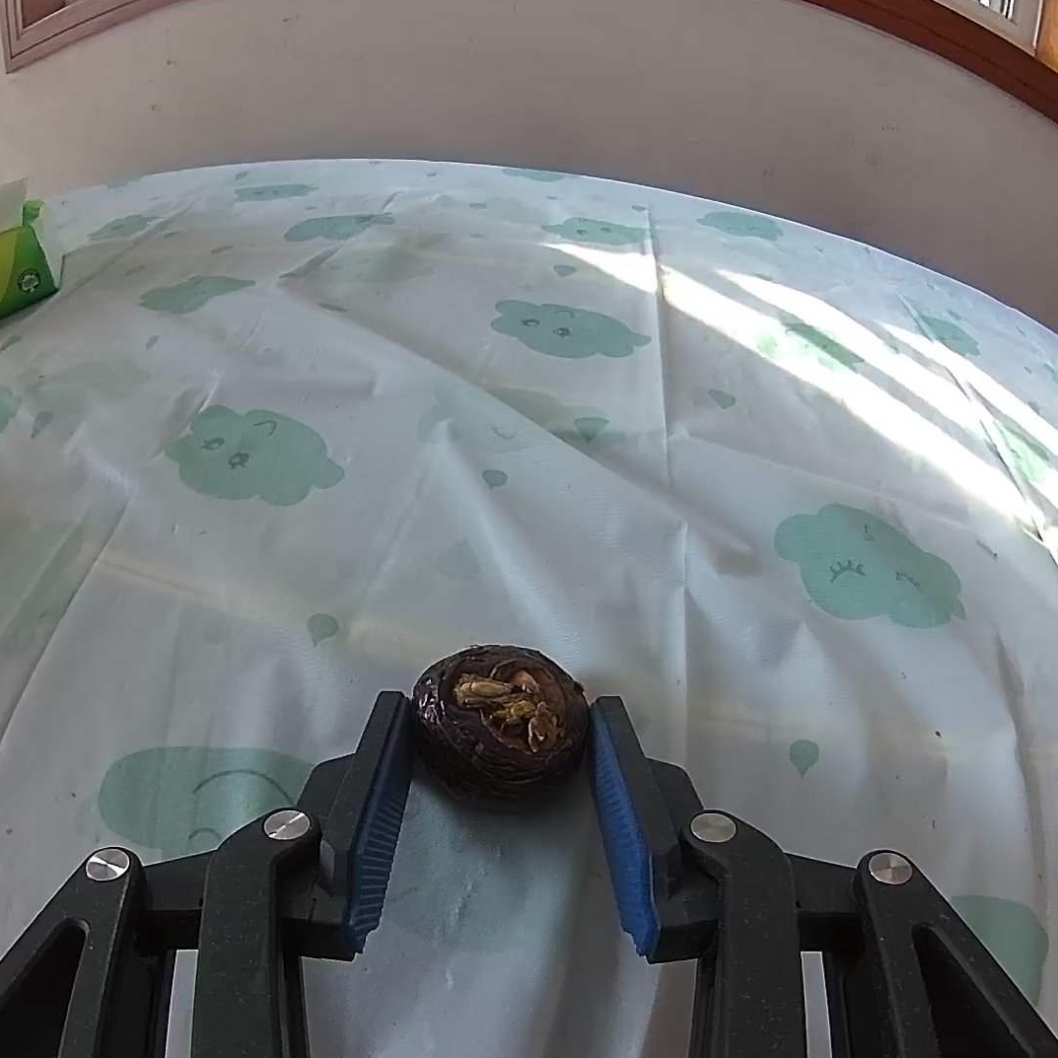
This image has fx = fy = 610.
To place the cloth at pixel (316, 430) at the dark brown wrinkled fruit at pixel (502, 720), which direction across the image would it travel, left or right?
right
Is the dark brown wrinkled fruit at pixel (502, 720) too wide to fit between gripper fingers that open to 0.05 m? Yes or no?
no
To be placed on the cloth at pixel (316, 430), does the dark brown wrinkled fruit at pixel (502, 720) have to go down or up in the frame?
up
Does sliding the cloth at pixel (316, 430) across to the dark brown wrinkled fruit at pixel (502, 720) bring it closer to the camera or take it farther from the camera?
closer
